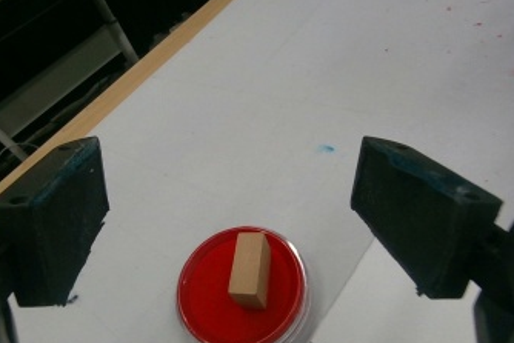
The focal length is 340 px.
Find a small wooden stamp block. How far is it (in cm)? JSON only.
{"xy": [248, 269], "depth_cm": 17.3}
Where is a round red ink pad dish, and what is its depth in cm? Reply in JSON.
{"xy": [206, 309], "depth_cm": 19.2}
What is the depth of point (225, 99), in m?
0.346
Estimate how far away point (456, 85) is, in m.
0.252
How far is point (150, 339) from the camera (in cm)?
20.6
